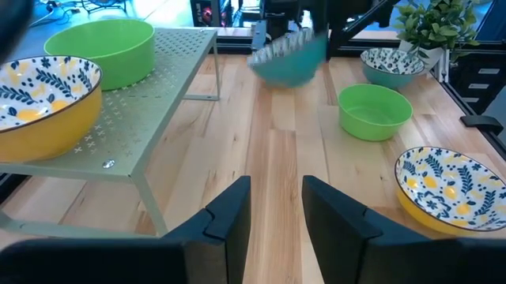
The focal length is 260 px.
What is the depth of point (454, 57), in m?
0.539
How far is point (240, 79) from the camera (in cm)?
57.4
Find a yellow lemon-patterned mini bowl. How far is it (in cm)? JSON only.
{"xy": [451, 190], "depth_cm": 33.5}
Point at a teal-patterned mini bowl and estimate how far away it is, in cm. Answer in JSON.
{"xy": [292, 73], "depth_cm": 34.5}
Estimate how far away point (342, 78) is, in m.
0.572
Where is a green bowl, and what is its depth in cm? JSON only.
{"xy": [375, 107], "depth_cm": 47.0}
